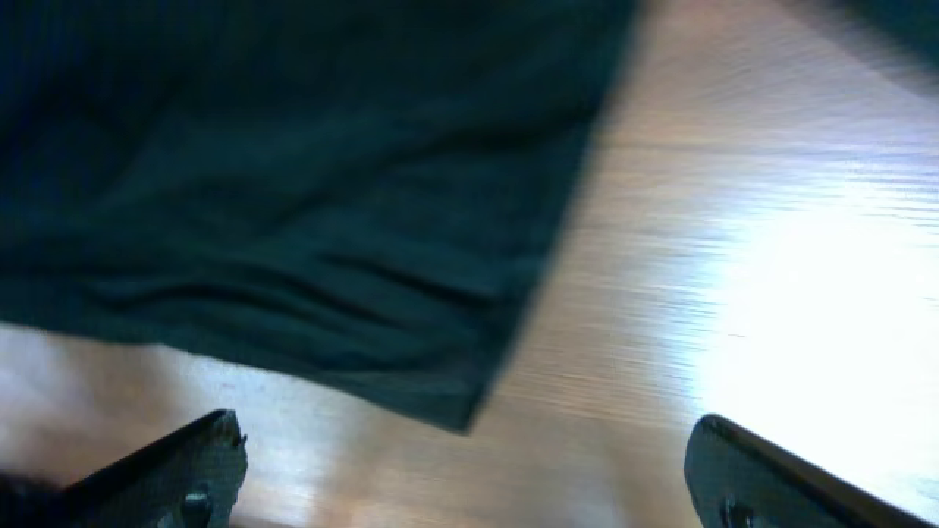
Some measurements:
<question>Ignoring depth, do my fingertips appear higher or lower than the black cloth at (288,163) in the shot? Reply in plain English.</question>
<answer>The fingertips are lower in the shot.</answer>
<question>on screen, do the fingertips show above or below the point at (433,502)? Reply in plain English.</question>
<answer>In the picture, the fingertips are above the point at (433,502).</answer>
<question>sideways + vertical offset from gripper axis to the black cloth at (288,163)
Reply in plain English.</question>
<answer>The gripper should go 2.6 inches to the left and 1.2 inches up.</answer>
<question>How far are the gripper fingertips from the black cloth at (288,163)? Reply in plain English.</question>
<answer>I estimate 5.0 inches.</answer>
